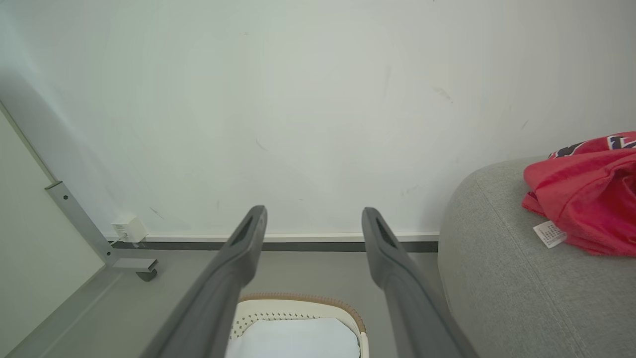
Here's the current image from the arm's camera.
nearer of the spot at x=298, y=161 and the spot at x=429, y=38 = The spot at x=429, y=38.
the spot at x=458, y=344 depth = 2in.
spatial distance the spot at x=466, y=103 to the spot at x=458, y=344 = 22in.
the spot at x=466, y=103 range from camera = 19in.
